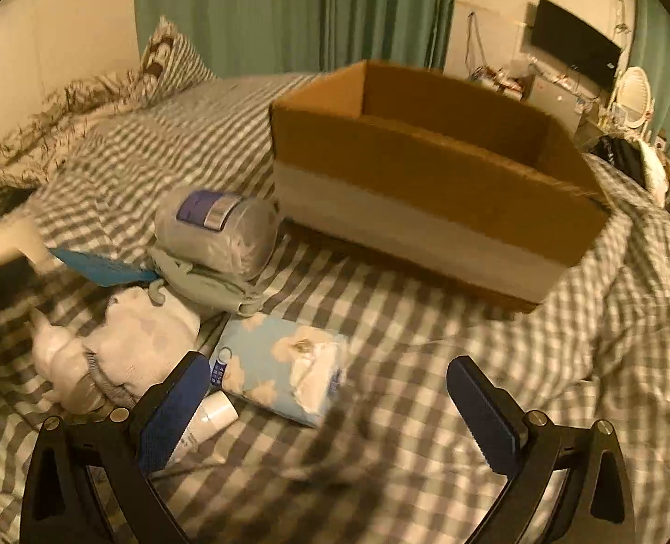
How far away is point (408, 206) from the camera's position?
0.509ft

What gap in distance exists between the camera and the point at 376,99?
27.4 centimetres

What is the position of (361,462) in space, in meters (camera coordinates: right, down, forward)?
(0.014, 0.097, 0.121)

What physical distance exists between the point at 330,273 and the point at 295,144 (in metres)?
0.093

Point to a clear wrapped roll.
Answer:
[217, 226]

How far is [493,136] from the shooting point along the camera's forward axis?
0.818 feet

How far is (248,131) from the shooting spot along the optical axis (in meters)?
0.348

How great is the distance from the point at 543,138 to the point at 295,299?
0.982 feet

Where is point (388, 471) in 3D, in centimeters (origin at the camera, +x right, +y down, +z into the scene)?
(2.7, 9.9, 11.4)

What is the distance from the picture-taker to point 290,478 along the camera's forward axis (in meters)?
0.114

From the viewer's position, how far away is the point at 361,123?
0.131 metres

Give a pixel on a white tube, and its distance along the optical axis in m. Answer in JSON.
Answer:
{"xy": [205, 420], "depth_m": 0.127}

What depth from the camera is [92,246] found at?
184mm

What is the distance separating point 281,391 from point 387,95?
299 mm

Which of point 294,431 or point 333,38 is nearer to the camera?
point 294,431

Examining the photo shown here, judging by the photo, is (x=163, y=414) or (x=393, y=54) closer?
(x=163, y=414)

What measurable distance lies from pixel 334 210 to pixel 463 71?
211.7cm

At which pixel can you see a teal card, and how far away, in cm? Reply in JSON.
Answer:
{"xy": [99, 268], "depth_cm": 16.4}

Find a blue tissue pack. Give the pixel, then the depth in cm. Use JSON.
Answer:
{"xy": [284, 370], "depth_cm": 13.9}

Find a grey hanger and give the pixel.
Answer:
(205, 282)

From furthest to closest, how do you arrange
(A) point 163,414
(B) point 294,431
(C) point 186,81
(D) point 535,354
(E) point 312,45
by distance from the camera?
1. (E) point 312,45
2. (C) point 186,81
3. (D) point 535,354
4. (B) point 294,431
5. (A) point 163,414

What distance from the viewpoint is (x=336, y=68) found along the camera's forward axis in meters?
1.804
